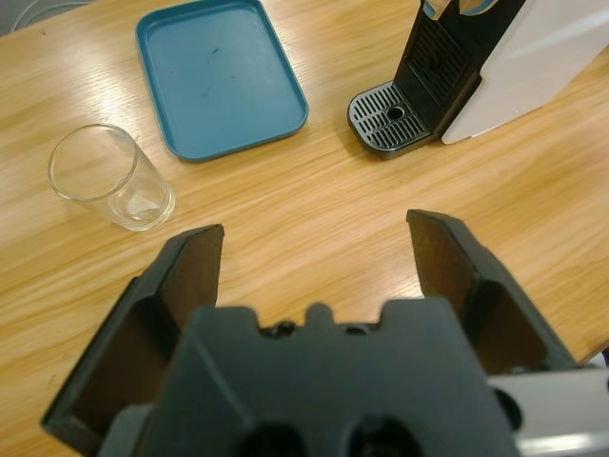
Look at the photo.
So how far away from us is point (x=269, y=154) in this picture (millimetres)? 331
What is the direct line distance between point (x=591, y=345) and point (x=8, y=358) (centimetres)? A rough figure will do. 58
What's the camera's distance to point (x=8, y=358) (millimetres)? 258
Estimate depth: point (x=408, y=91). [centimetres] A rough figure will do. 32
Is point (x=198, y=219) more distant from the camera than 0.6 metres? no
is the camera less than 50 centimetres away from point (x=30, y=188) yes
